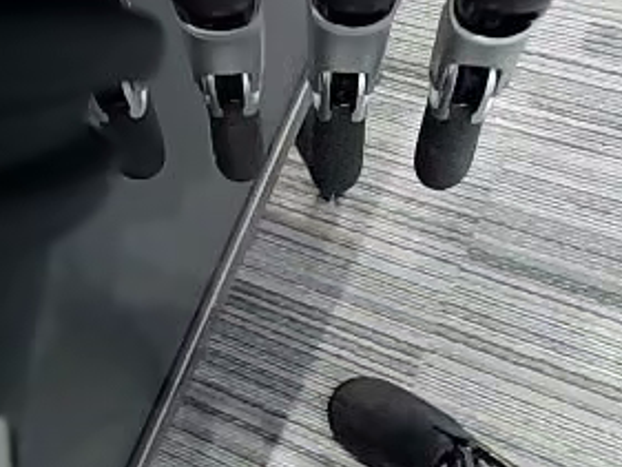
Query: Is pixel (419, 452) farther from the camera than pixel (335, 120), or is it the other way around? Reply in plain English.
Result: Pixel (419, 452) is further away.
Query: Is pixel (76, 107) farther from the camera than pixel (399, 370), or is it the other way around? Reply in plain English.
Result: Pixel (399, 370) is further away.
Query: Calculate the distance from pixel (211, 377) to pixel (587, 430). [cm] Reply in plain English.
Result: Straight line: 30.9 cm.
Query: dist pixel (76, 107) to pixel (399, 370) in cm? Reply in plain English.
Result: approx 53.1 cm
